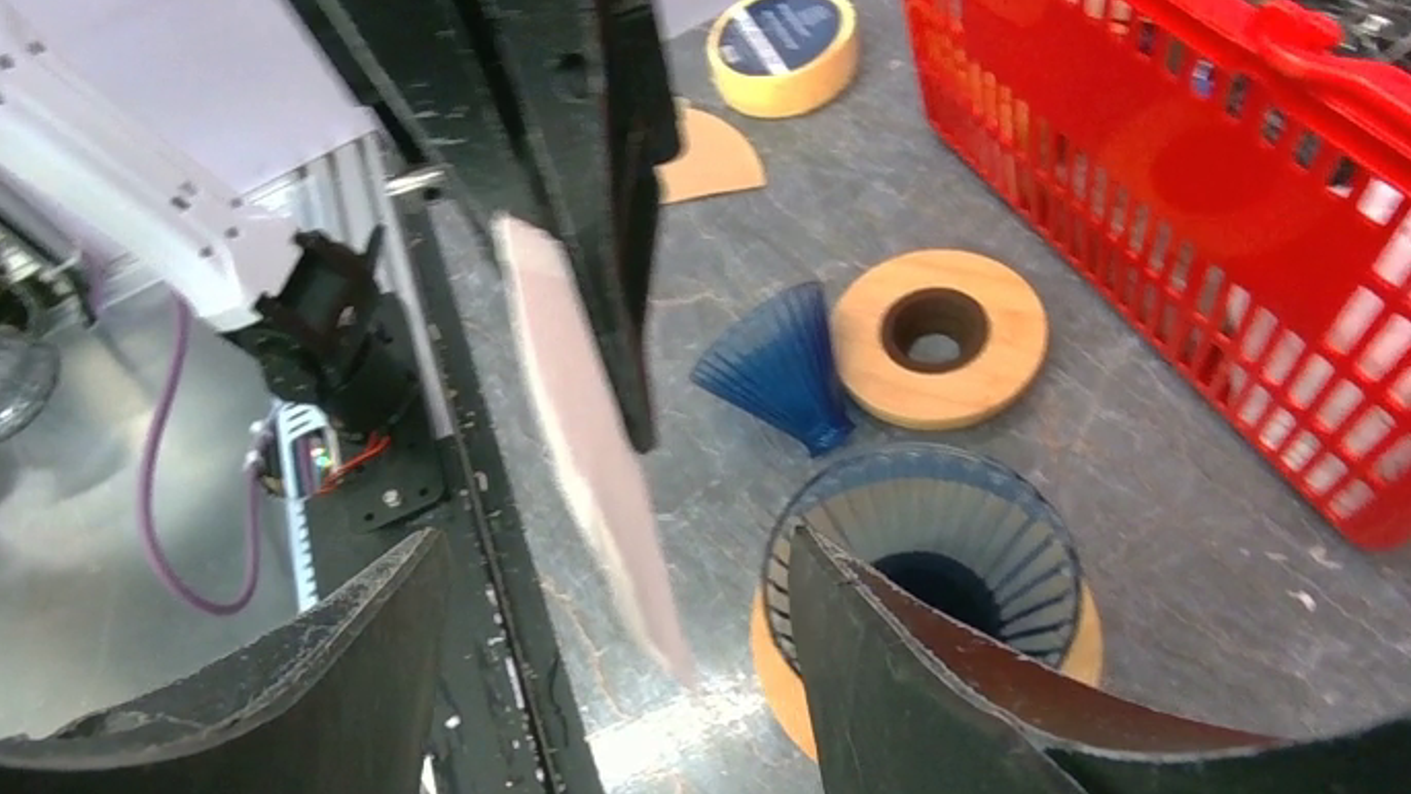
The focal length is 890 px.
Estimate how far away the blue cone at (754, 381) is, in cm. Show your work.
Actual size ≈ 7.2 cm
Endpoints: (709, 391), (834, 364)
Size in the image = √((834 - 709)² + (391 - 364)²) = 128 px
Distance from the camera = focal length × actual size / size in the image = 890 × 7.2 / 128 = 50.1 cm
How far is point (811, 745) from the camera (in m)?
0.31
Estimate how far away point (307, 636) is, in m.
0.10
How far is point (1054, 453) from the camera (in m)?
0.48
